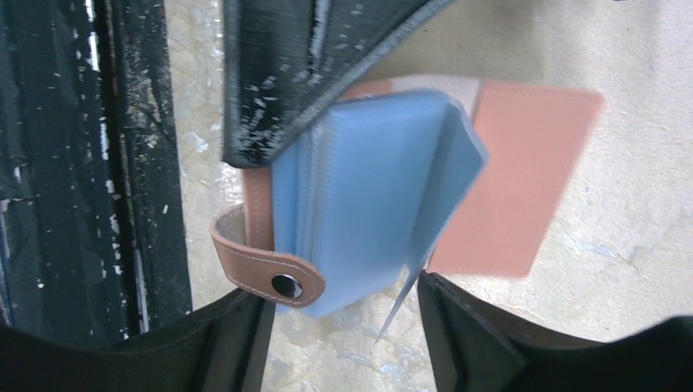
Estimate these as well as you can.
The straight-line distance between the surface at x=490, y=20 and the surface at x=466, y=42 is 1.7cm.
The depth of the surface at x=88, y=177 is 18.9cm.
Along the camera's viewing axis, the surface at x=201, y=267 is 20.0cm out.
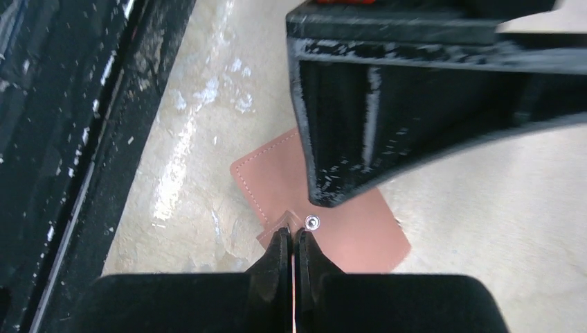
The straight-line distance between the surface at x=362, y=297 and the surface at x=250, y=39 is 19.6cm.
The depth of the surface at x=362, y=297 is 3.5cm.
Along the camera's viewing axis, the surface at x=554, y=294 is 21.7cm out.
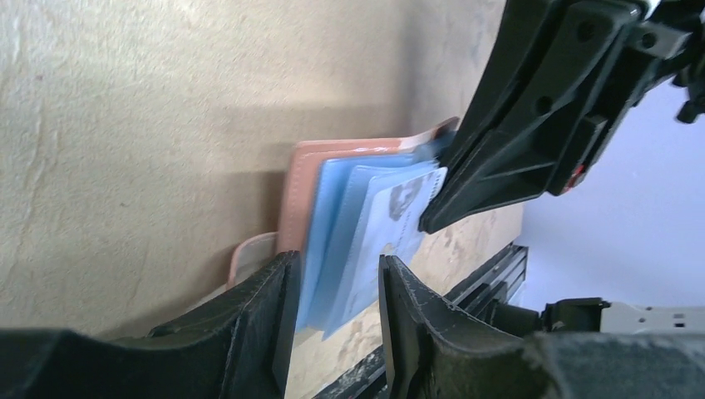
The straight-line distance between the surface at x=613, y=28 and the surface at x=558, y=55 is 2.1cm.
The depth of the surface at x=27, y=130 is 9.3cm.
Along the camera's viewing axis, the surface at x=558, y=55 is 16.0cm out.
